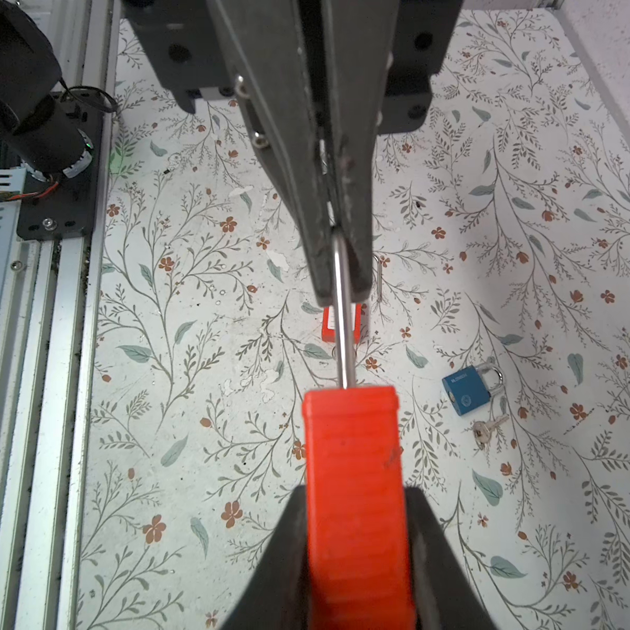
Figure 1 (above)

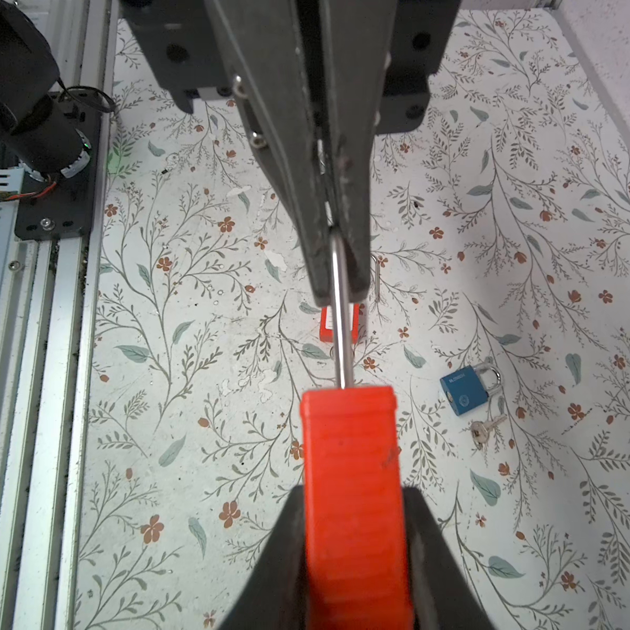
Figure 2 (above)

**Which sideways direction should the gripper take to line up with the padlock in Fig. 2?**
right

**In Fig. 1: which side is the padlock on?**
right

